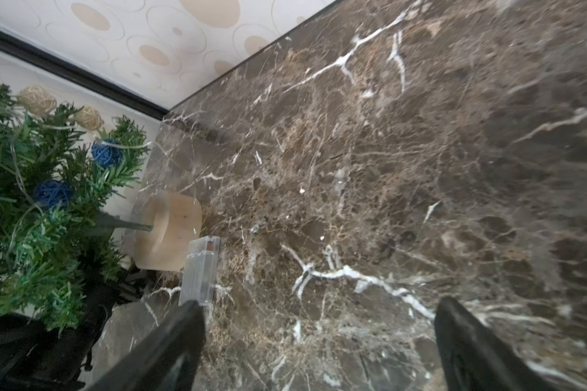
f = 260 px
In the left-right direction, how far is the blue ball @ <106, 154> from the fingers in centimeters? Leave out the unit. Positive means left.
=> +23.9
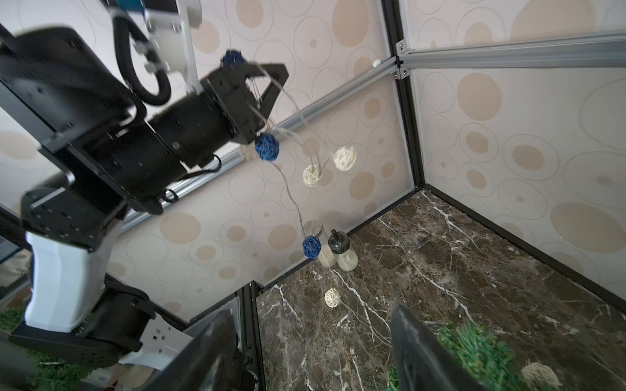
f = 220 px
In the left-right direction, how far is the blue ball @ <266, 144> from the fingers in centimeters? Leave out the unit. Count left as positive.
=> +4.8
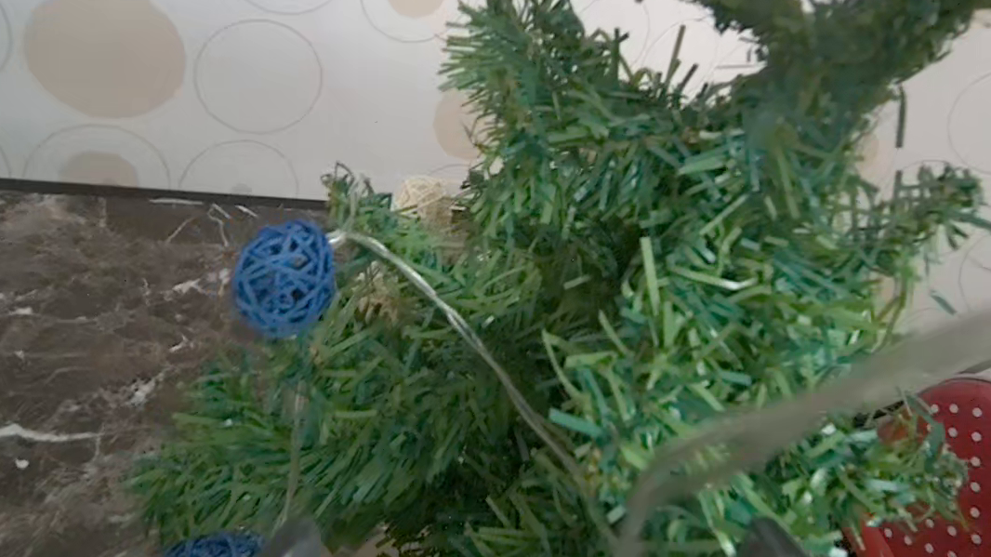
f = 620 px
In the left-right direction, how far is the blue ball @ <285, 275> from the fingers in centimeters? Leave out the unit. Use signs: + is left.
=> +6.2
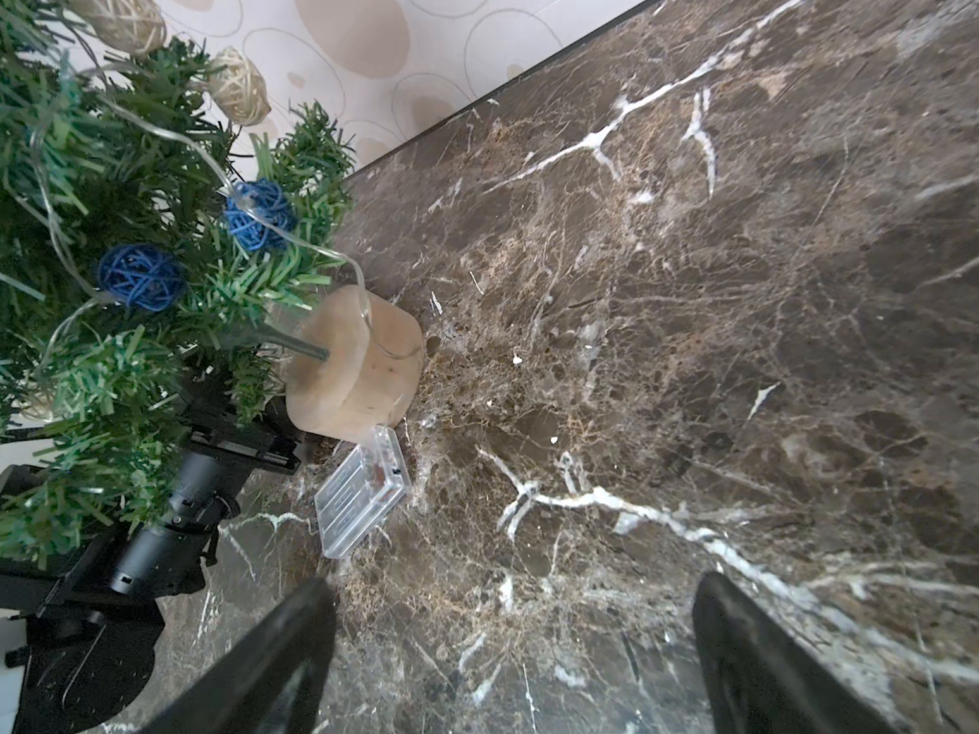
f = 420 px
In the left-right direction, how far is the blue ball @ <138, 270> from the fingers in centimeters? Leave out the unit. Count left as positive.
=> +17.8
